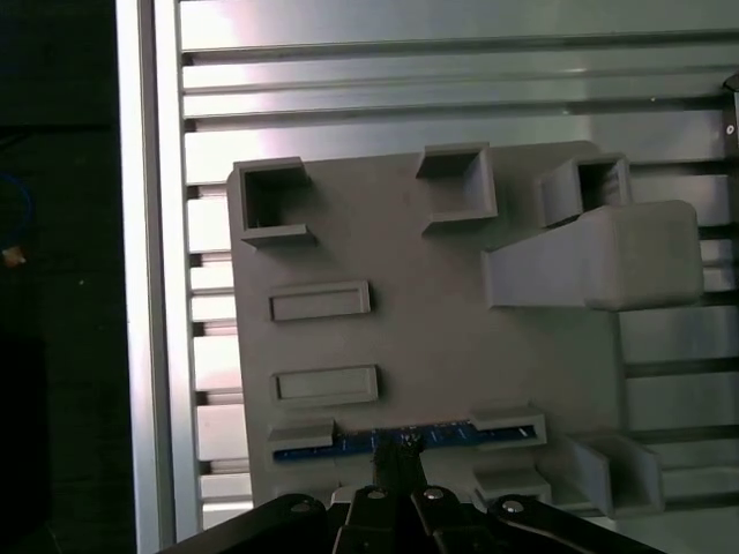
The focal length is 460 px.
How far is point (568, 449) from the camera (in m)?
0.255
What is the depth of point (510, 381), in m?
0.259
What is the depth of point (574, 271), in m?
0.142
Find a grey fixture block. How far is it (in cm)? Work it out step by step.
Pixel: (327, 299)
Endpoints: (269, 305), (369, 296)
Size in the image = √((369 - 269)² + (305 - 296)²) = 100 px
True size ≈ 5.5 cm
Depth = focal length · true size / size in the image = 460 · 5.5 / 100 = 25.3 cm
